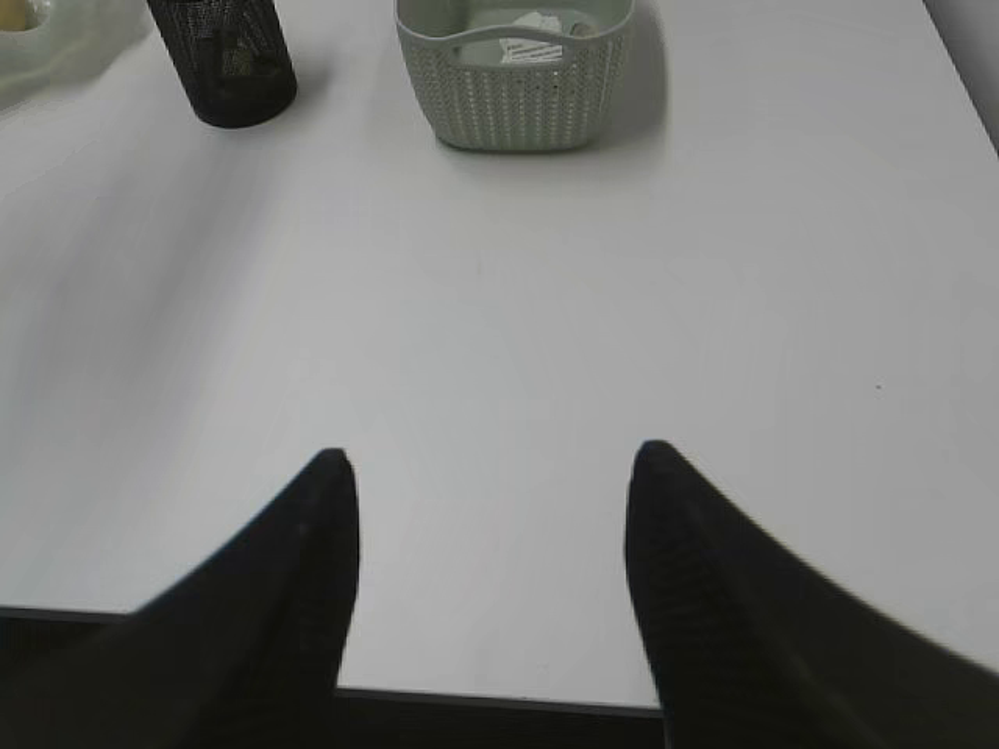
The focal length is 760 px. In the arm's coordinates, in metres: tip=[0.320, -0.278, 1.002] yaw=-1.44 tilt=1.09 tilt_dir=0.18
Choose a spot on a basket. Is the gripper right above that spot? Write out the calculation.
Basket: at (515, 86)
Going straight down, the gripper lands: below the image
Error right in the image ≈ 0.005 m
Error up in the image ≈ 0.359 m
Image right, in the arm's axes = (cos(yaw), sin(yaw)) = (cos(-1.44), sin(-1.44)) = (0.130, -0.991)
Image up, in the arm's axes = (-sin(yaw), cos(yaw)) = (0.991, 0.130)
Move = error right × image right + error up × image up = 0.005 × (0.130, -0.991) + 0.359 × (0.991, 0.130) = (0.356, 0.042) m
New position = tip + move = (0.320, -0.278) + (0.356, 0.042) = (0.676, -0.236) m
Distance to move = √(0.356² + 0.042²) = 0.358 m
Lined up (within 0.02 m)? 0.358 ≥ 0.02, so no
